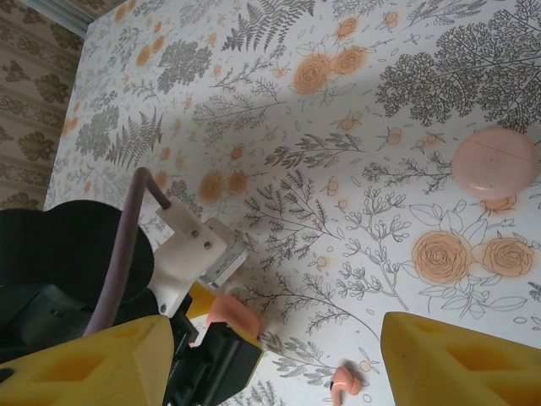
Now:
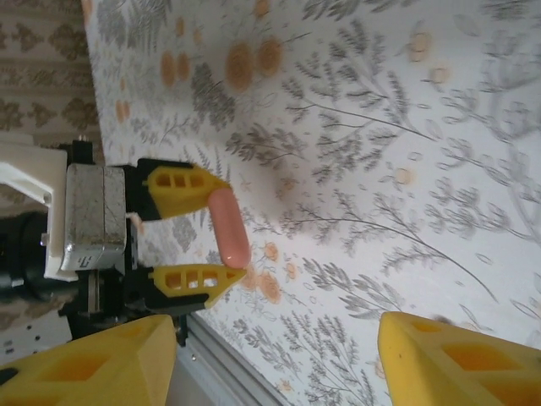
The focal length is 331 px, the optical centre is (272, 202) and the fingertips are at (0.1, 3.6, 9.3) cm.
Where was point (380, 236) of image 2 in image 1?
[307, 304]
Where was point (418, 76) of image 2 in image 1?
[332, 203]
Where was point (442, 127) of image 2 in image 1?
[345, 232]
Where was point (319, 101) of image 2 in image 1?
[270, 213]
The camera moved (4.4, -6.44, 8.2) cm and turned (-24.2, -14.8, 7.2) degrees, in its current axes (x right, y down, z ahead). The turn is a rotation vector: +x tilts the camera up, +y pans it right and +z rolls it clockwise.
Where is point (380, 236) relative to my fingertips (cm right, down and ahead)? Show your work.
Match in image 1: (307, 304)
Lens distortion: small
Corrected for the turn = (307, 304) rotated by (24.2, 14.8, -7.2) degrees = (400, 151)
Parallax in y = 151 - 236 = -85 px
Pixels from centre = 151 - 202 = -51 px
Depth = (focal length * move down - pixels from centre * move ahead) / parallax = (331 * (-6.44) - (-51) * 8.2) / (-85) = (-2131.64 - (-418.2)) / (-85) = -1713.44 / (-85) = 20.2 cm
Right of the camera = (x - centre x) * depth / focal length = (380 - 272) * 20.2 / 331 = 6.6 cm
Down from the camera = (y - centre y) * depth / focal length = (236 - 202) * 20.2 / 331 = 2.1 cm
From the fingertips = (right, down, depth) - fingertips = (6.6, 2.1, 20.2) - (0.1, 3.6, 9.3) = (6.5, -1.5, 10.9) cm
Between the fingers? no
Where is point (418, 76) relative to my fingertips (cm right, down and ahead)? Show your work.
Match in image 1: (332, 203)
Lens distortion: small
Corrected for the turn = (332, 203) rotated by (24.2, 14.8, -7.2) degrees = (429, 31)
Parallax in y = 31 - 76 = -45 px
Pixels from centre = 31 - 202 = -171 px
Depth = (focal length * move down - pixels from centre * move ahead) / parallax = (331 * (-6.44) - (-171) * 8.2) / (-45) = (-2131.64 - (-1402.2)) / (-45) = -729.44 / (-45) = 16.2 cm
Right of the camera = (x - centre x) * depth / focal length = (418 - 272) * 16.2 / 331 = 7.1 cm
Down from the camera = (y - centre y) * depth / focal length = (76 - 202) * 16.2 / 331 = -6.2 cm
From the fingertips = (right, down, depth) - fingertips = (7.1, -6.2, 16.2) - (0.1, 3.6, 9.3) = (7.0, -9.8, 6.9) cm
Between the fingers? no
